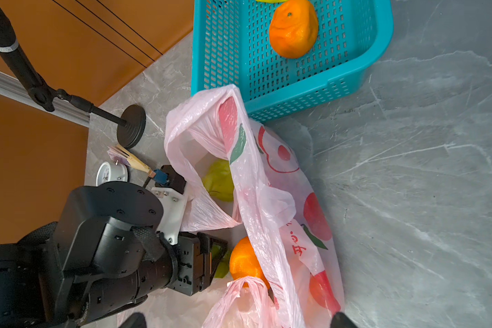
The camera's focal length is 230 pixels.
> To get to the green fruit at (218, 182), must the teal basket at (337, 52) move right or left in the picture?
left
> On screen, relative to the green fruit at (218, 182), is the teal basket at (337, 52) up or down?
up
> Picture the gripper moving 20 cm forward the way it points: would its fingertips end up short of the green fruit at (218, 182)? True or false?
true
